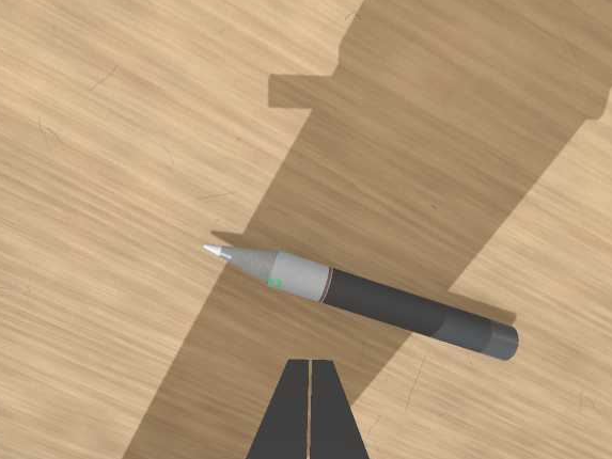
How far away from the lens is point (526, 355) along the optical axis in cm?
20.5

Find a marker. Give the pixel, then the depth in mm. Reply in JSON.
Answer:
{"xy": [375, 300], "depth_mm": 181}

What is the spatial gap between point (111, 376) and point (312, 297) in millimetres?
119

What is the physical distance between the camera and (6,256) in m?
0.20

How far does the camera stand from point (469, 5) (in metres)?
0.15

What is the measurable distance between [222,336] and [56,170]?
10.3 cm

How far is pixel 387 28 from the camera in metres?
0.16

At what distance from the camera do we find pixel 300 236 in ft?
0.62

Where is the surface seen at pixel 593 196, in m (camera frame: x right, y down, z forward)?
(0.116, -0.013, 0.175)

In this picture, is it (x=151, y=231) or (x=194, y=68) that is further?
(x=151, y=231)

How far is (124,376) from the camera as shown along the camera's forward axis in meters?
0.22

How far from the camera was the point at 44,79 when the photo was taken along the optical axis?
0.556 feet

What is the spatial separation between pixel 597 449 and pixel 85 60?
0.30 m

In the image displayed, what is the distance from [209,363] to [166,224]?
0.07 meters

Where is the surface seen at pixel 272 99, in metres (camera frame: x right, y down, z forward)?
(-0.013, -0.050, 0.168)

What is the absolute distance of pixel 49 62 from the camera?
167 millimetres
